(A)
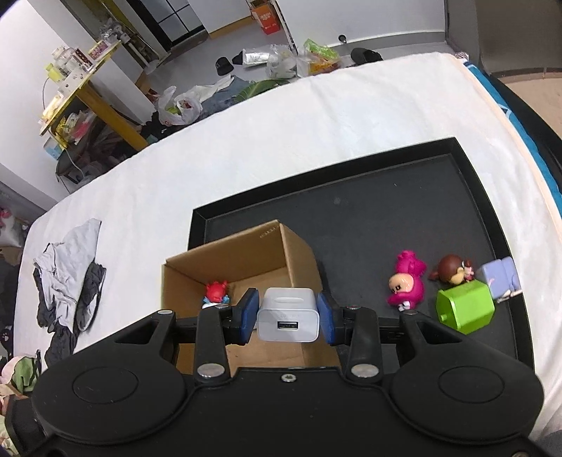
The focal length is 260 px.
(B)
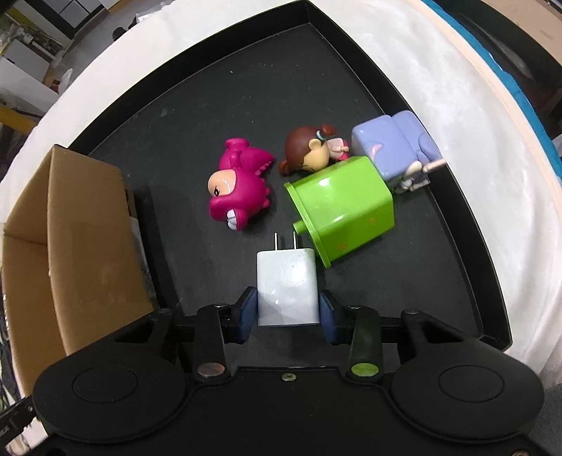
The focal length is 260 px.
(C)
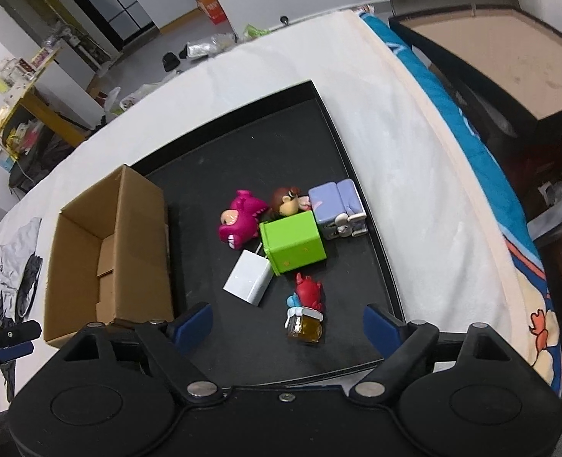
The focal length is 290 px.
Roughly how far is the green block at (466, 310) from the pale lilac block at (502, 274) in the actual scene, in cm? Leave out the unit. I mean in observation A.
6
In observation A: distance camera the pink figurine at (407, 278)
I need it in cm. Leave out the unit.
25
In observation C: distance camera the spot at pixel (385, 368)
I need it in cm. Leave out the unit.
6
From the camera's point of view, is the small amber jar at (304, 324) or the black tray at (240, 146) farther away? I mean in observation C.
black tray
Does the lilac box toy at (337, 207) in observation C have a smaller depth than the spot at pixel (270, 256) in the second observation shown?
No
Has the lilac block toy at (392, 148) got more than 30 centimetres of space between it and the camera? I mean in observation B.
No
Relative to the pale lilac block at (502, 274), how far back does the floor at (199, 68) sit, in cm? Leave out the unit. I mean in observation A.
157
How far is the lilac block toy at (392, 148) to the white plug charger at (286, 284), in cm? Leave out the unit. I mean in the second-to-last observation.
10
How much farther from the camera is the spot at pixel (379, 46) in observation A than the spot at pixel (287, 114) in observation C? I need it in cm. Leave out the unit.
76
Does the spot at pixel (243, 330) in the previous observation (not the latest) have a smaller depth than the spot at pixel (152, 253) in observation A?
Yes
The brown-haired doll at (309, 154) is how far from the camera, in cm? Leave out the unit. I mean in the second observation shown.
16
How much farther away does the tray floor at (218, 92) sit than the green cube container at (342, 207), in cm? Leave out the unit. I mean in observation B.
9
